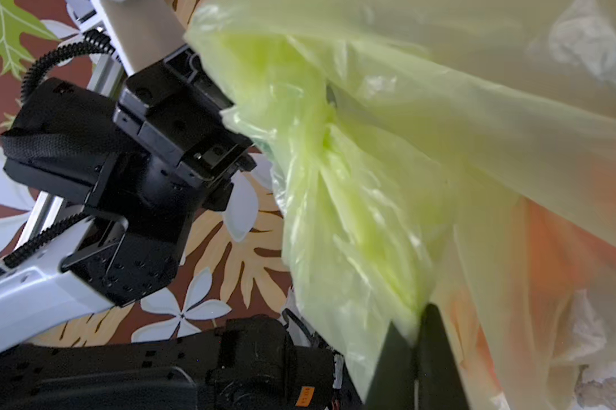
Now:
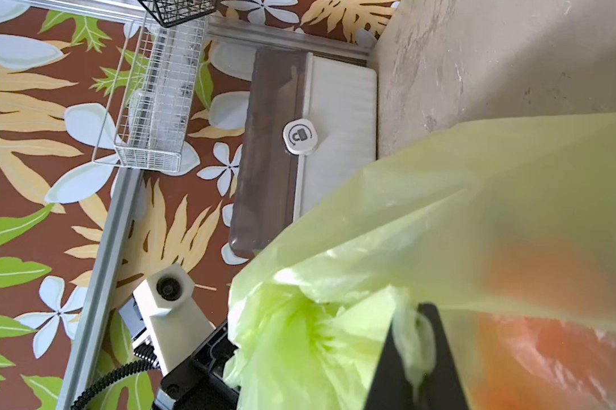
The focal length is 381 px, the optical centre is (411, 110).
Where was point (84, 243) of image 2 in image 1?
out of view
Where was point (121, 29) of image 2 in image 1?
out of view
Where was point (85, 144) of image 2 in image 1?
out of view
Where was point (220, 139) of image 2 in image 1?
out of view
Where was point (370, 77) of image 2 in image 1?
out of view
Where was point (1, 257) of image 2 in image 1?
out of view
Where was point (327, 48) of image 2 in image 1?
out of view
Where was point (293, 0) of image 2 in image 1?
out of view
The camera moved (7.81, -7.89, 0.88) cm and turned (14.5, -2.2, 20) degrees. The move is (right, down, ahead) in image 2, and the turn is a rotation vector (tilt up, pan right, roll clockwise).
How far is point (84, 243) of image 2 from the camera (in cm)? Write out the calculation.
Same point in image 1: out of view, so can't triangulate
Estimated depth ≈ 62.2 cm
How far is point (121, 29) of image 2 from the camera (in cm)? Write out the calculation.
Same point in image 1: out of view, so can't triangulate
Estimated depth ≈ 73.9 cm
